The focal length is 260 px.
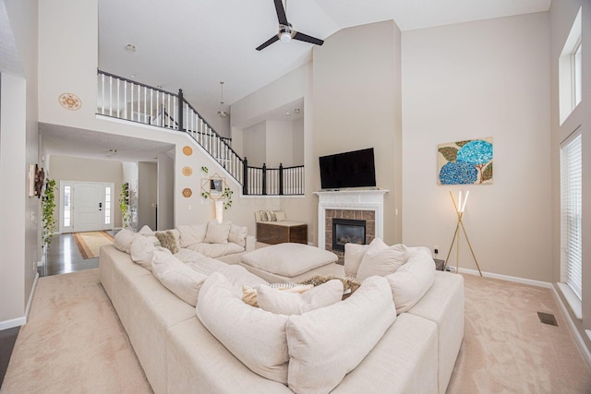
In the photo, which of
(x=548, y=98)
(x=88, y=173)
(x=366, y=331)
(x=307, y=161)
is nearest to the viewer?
(x=366, y=331)

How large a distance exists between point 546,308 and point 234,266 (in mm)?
3686

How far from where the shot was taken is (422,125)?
4.81 meters

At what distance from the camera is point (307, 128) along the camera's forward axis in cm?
640

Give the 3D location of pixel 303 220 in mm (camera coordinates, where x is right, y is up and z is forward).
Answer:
(203, -620, 6781)

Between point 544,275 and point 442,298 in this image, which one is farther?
point 544,275

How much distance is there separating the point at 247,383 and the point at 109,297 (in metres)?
3.15

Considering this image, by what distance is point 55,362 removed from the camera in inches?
81.0

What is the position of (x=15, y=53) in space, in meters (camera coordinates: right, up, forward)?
(-2.57, 1.32, 2.41)

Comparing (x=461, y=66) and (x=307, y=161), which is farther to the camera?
(x=307, y=161)

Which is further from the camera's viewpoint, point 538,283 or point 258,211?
point 258,211

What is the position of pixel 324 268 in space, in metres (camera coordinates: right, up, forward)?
(0.36, -0.90, 3.28)

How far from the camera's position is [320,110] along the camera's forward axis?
19.2 feet

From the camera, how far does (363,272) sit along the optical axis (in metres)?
2.29

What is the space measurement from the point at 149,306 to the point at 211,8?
5082mm

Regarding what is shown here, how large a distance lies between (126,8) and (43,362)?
17.8 feet

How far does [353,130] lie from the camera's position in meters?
5.34

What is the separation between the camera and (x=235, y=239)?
192 inches

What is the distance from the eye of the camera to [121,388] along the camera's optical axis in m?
1.79

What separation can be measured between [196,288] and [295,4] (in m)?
5.02

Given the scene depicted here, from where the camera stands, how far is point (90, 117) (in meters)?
4.53

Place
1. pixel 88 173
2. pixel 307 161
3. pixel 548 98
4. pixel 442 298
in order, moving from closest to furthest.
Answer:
1. pixel 442 298
2. pixel 548 98
3. pixel 307 161
4. pixel 88 173

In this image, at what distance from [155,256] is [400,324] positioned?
1.95 meters
